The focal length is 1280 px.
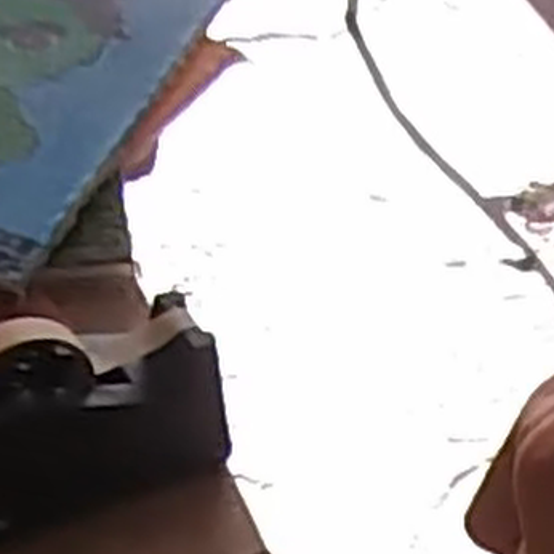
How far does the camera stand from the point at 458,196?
2255mm

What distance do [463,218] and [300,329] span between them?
0.392 m

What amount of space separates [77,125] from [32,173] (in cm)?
6.0

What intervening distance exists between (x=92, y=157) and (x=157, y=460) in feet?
0.977

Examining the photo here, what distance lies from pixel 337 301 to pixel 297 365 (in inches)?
6.32

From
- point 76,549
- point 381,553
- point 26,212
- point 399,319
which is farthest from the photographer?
point 399,319

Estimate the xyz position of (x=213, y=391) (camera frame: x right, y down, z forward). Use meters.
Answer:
(-0.036, 0.065, 0.721)

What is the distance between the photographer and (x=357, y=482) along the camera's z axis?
176.3 centimetres

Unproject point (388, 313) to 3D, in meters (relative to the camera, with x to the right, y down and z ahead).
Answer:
(0.173, 0.057, 2.030)

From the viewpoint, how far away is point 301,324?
199.6 cm

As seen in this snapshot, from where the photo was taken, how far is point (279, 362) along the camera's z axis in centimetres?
192.6

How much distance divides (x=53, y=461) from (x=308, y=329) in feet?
4.341

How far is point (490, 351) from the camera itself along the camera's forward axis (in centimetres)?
196.5

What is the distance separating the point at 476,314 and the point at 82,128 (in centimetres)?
116.8

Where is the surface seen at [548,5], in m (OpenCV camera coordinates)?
(0.563, -0.564, 2.806)

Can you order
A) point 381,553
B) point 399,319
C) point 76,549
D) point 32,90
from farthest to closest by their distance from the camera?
point 399,319, point 381,553, point 32,90, point 76,549

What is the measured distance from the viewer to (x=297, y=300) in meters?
2.046

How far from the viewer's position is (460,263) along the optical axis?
211.8 cm

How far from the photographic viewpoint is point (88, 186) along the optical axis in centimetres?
90.1

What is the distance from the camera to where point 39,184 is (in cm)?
90.3

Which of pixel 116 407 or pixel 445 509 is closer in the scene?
pixel 116 407

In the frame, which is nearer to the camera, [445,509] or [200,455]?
[200,455]

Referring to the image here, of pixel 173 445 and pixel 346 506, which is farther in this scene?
pixel 346 506
